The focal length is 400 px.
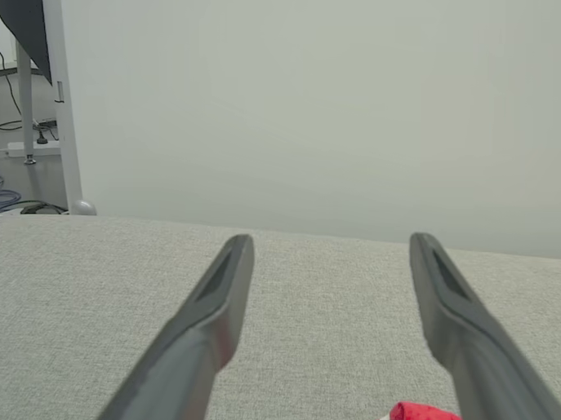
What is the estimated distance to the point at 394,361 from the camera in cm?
29.8

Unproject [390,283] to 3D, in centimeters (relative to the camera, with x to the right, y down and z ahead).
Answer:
(11.2, 7.5, 39.6)

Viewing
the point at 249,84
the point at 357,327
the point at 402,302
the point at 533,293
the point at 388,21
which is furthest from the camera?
the point at 249,84

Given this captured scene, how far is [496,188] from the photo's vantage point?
2.214 feet

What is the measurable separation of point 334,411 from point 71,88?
65.8 cm

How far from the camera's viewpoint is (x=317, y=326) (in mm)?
328

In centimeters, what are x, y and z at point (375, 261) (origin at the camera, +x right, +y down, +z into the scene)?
(10.7, 5.8, 44.1)

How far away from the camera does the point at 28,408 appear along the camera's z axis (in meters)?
0.248

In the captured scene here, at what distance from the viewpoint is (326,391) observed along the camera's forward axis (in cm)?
27.0

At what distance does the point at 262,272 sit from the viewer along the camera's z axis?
39.5cm

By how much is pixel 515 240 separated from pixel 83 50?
32.01 inches

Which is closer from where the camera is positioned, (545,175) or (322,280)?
(322,280)

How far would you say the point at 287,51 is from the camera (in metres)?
0.617

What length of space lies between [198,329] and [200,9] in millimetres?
626

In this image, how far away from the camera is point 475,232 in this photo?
2.343 ft

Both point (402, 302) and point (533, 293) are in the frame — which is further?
point (533, 293)

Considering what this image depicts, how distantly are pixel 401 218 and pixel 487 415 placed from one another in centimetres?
68.6

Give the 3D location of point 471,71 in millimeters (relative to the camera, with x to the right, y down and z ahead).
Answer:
(297, -217, 598)

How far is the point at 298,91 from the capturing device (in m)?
0.642

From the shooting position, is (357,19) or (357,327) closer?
(357,327)

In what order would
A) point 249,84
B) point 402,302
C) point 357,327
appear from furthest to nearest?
point 249,84
point 402,302
point 357,327

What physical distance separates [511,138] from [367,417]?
0.566 meters

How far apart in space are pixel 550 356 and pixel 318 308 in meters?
0.203
